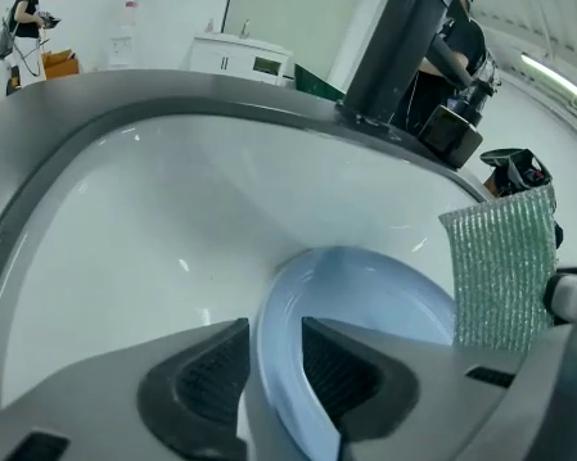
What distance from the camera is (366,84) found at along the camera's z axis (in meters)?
0.15

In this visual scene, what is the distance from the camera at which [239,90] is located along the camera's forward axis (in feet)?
0.45

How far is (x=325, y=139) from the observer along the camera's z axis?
153 mm

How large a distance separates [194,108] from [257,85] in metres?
0.09

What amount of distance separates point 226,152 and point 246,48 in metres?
2.19

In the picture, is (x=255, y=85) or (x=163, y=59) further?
(x=163, y=59)

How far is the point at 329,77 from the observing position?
2295mm

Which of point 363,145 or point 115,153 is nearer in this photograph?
point 115,153

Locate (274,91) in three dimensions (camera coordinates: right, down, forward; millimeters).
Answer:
(-12, -132, 160)

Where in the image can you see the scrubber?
(500, 266)

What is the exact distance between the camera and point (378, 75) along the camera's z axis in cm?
14.3

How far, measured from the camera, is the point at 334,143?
0.516 ft

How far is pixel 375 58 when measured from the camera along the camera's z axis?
136 millimetres

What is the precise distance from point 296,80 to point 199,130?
8.243 feet

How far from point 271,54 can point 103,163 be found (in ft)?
7.51

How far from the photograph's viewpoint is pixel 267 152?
0.14 metres

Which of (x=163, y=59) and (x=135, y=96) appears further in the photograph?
(x=163, y=59)

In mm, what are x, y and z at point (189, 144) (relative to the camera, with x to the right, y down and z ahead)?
(-67, -59, 116)
